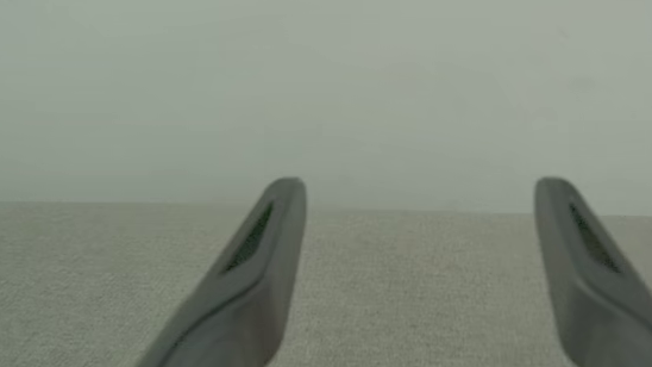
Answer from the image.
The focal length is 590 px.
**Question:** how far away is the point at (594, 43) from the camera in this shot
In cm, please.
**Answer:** 58.4 centimeters

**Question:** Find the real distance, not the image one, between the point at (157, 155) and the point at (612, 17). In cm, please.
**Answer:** 54.7 centimeters

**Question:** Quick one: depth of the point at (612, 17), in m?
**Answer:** 0.569 meters

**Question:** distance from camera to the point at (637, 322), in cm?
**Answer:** 7.2 centimeters

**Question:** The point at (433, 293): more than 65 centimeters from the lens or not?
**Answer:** no

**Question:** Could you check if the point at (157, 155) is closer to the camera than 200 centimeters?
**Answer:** yes

